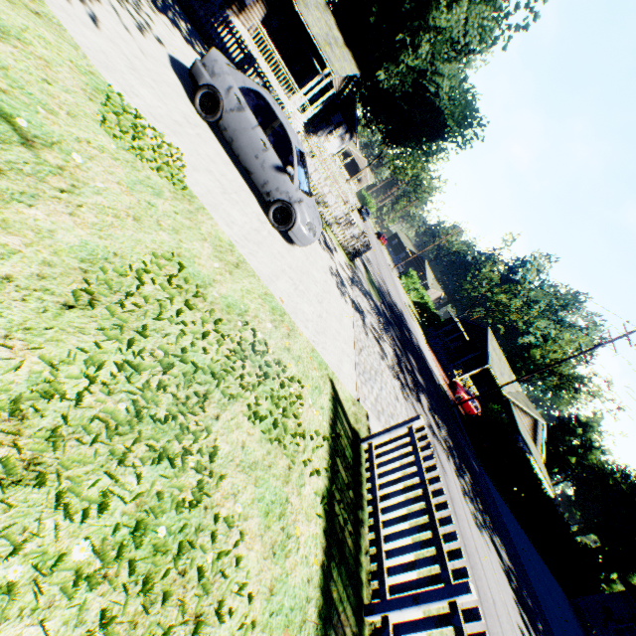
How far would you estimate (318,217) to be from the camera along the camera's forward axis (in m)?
8.92

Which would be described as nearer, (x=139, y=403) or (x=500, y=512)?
(x=139, y=403)

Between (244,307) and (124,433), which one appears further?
(244,307)

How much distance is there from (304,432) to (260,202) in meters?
6.23

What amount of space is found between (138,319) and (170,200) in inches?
93.3

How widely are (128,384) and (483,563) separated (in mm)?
11461

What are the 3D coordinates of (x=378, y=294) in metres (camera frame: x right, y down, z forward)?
(3.64, -1.41, 19.27)

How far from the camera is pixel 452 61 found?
83.4 ft

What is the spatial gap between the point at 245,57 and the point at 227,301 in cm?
1395

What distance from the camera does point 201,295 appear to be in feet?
13.0

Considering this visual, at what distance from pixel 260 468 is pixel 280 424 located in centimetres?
77

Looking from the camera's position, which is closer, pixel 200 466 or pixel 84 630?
pixel 84 630

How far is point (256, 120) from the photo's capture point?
24.6ft

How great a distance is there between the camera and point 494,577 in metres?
9.67

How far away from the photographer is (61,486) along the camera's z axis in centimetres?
193

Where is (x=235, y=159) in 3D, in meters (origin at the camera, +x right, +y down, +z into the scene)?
(-2.18, -4.16, 8.34)

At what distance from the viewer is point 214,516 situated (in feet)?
8.87

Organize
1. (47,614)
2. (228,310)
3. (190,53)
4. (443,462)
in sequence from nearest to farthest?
(47,614)
(228,310)
(190,53)
(443,462)

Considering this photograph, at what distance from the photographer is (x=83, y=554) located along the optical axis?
6.01 ft

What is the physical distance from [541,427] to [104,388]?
4546 centimetres

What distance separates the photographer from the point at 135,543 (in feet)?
6.91

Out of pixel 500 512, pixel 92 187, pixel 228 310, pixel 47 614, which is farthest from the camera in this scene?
pixel 500 512

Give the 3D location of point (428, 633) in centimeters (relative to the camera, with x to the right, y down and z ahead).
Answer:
(159, 453, 456)
